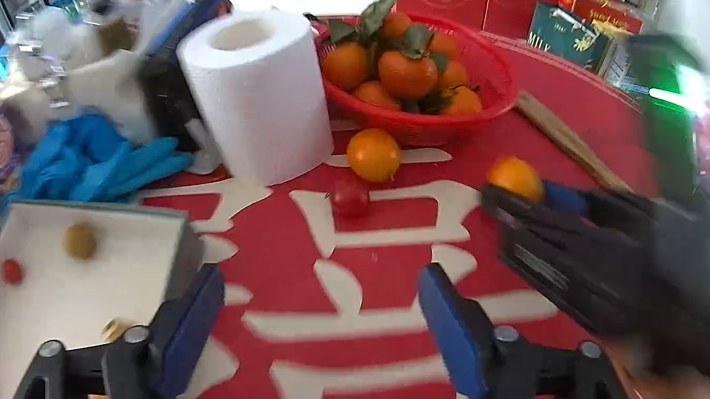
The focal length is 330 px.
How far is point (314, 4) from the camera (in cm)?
137.7
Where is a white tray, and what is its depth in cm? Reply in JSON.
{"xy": [147, 256], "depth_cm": 19.4}
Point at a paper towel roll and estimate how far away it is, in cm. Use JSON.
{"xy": [250, 67], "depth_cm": 15.6}
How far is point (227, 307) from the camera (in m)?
0.17
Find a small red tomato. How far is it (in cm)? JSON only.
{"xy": [350, 194], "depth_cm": 19.6}
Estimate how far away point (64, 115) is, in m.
0.20
